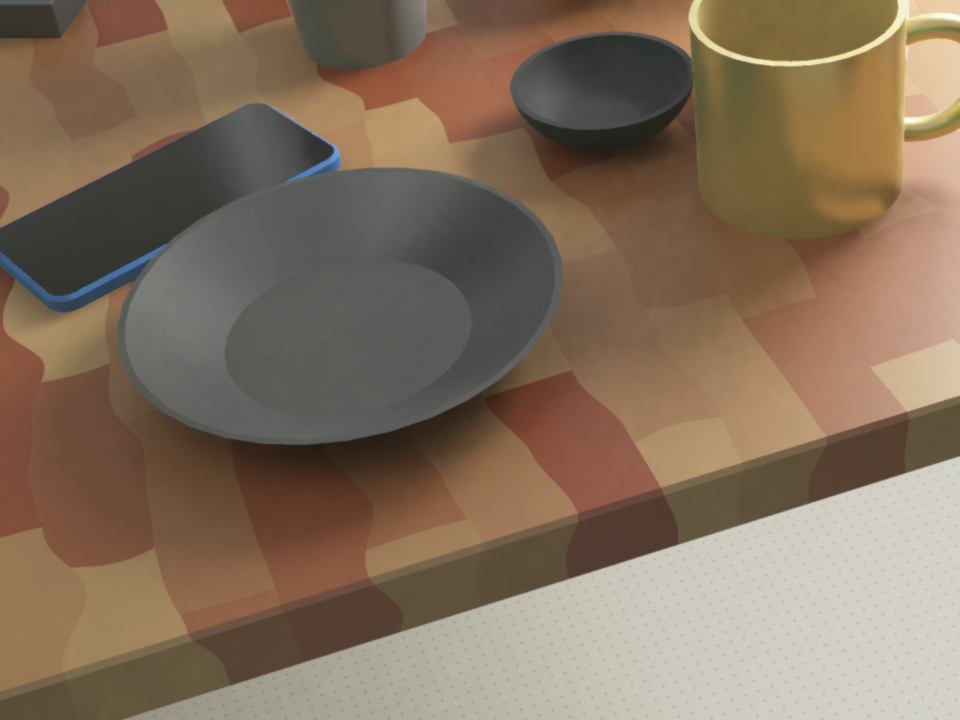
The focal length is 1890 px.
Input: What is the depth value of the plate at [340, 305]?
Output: about 755 millimetres
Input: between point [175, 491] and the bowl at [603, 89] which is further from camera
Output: the bowl at [603, 89]
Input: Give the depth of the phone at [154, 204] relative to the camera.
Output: about 821 millimetres
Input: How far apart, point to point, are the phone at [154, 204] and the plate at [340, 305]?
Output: about 118 millimetres
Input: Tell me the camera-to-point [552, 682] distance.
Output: about 1508 millimetres
